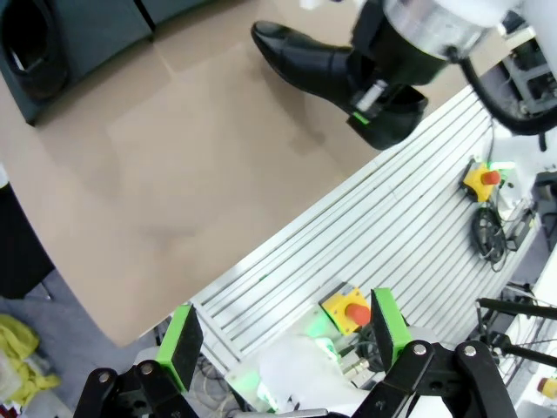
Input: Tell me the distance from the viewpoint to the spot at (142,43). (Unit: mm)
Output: about 406 mm
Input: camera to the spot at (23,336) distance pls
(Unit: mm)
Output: about 951 mm
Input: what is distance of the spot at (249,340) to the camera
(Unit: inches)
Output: about 23.2 in
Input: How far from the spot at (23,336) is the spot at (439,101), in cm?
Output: about 166.8 cm
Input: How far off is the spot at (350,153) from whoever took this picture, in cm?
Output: about 50.3 cm
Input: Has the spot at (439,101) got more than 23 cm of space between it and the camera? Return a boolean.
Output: true
